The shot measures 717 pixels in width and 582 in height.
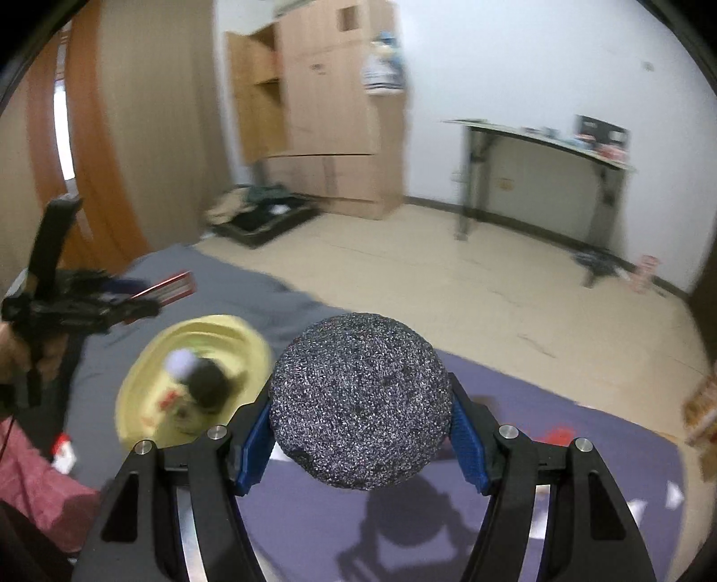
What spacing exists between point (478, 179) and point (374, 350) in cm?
194.0

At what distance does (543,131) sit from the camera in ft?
3.463

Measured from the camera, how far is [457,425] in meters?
0.085

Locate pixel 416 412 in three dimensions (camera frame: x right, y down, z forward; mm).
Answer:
(20, 37, 86)

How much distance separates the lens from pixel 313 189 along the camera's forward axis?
1956mm

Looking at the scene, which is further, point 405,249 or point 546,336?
point 405,249

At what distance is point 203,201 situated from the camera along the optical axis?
186.2cm

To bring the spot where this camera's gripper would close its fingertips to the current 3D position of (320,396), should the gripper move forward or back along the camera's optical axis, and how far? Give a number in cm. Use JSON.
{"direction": "back", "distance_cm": 4.0}

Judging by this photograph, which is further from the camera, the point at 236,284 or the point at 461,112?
the point at 461,112

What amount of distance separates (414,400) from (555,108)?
191.1cm

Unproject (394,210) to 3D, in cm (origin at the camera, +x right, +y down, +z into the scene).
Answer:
(28.3, -65.9, 195.7)

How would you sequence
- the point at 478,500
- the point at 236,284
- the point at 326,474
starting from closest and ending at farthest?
the point at 326,474 < the point at 478,500 < the point at 236,284

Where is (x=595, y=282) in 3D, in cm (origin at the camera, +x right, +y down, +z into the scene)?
(138.9, -11.1, 118.0)

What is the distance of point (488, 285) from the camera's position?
1235 millimetres

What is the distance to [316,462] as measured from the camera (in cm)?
8.2

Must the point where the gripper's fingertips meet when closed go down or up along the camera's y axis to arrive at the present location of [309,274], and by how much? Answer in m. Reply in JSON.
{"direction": "up", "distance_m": 0.172}

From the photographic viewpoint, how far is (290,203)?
6.376ft

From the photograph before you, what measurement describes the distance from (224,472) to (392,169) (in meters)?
2.030

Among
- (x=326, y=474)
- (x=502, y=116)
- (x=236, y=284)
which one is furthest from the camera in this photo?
(x=502, y=116)

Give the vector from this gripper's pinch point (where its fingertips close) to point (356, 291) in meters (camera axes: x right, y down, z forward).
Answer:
(0.001, -0.080, 1.146)

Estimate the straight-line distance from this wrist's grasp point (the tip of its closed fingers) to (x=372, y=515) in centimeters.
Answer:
21.7

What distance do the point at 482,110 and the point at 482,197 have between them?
61.2cm

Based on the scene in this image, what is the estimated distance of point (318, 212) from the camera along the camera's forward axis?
203.9 cm

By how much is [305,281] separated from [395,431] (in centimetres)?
131.1

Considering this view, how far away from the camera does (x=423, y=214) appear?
1.865 meters

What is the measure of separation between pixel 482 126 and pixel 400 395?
5.170 ft
